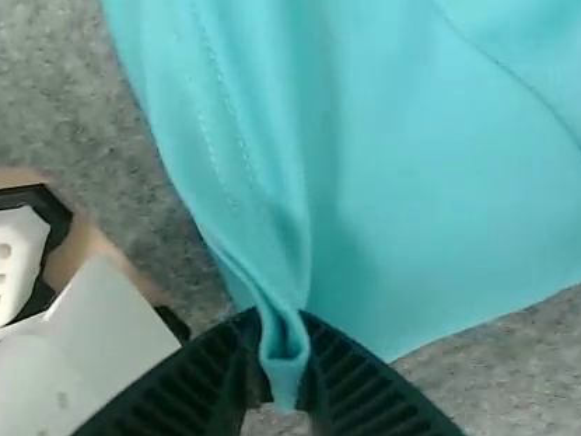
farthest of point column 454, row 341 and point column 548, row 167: point column 454, row 341
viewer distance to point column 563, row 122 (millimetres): 174
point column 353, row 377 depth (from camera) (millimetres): 110
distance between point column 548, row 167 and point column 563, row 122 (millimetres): 13
